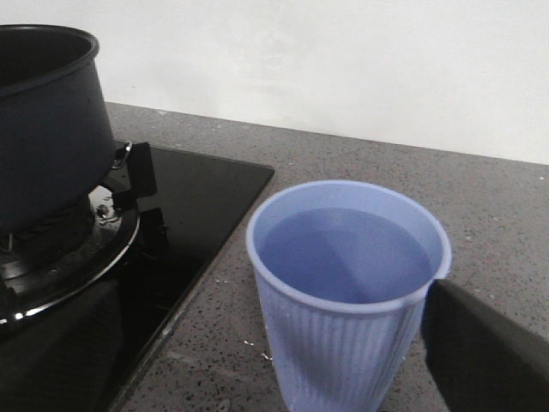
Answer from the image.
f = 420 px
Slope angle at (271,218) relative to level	69 deg
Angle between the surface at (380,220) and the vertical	21 deg
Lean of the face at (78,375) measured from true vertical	5 deg
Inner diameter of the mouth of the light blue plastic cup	7.9 centimeters
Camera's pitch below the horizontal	36 deg
